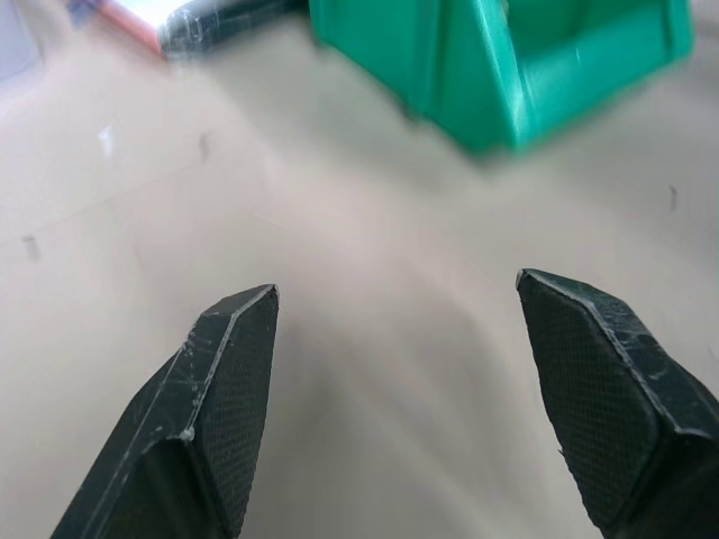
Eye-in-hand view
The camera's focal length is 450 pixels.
| viewer distance to pixel (544,103) (centimetres) | 15.8 |
| larger camera distance pixel (419,110) or pixel (171,49) | pixel (171,49) |
| pixel (548,290) camera range (centimetres) | 8.6 |
| farther target (pixel (653,38), pixel (384,331)) | pixel (653,38) |
| pixel (452,29) z distance from camera (centimetres) | 16.0 |
| d(pixel (548,290), pixel (544,103)) (centimetres) | 10.1 |
